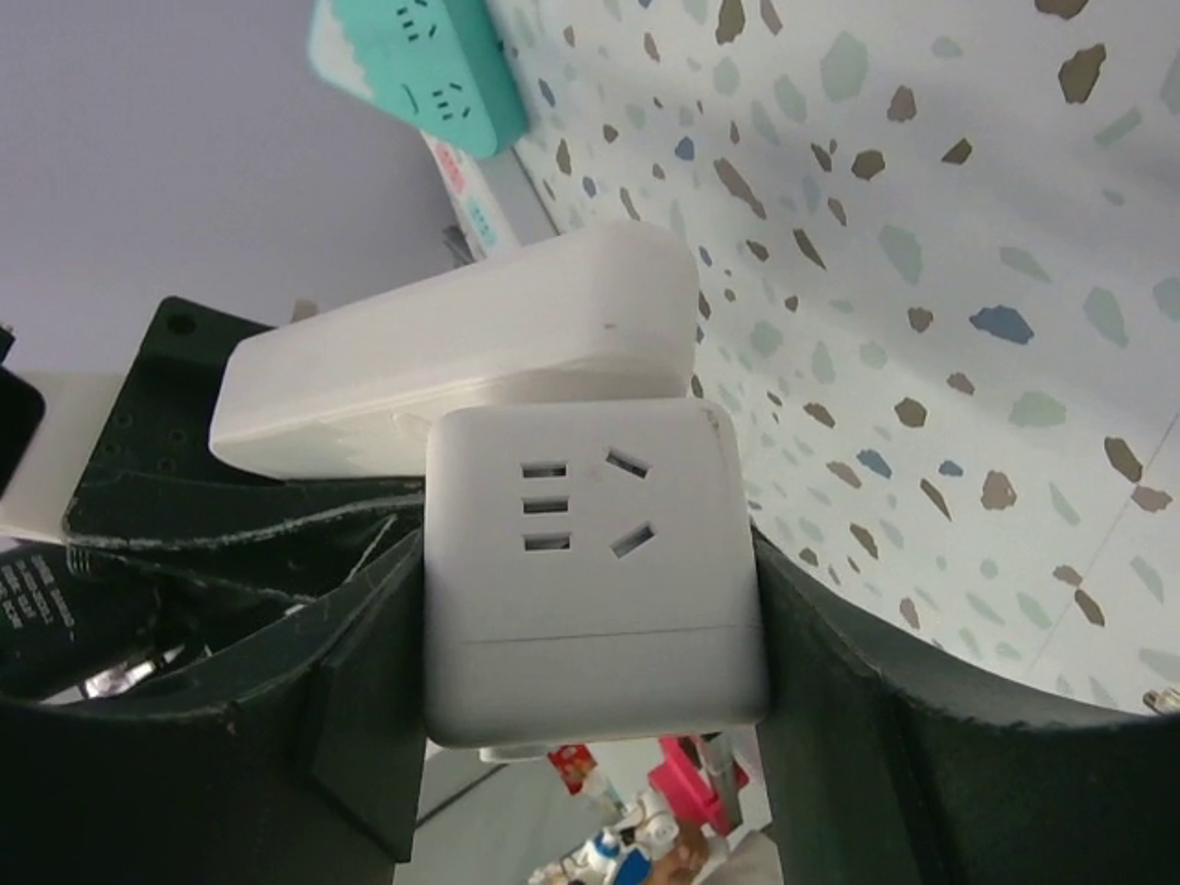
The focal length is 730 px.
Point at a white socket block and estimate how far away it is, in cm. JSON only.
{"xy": [592, 585], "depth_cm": 11.5}
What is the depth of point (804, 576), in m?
0.11
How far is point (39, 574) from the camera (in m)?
0.25
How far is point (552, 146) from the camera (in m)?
0.41
